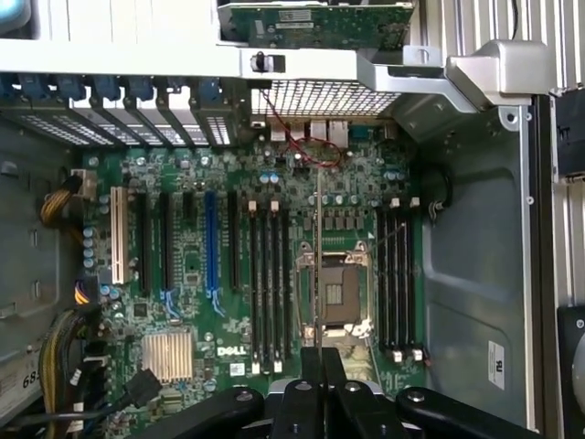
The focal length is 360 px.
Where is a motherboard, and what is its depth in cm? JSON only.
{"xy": [206, 258], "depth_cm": 33.5}
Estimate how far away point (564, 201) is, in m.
0.401
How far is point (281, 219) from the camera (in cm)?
34.5
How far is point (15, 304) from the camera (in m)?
0.243
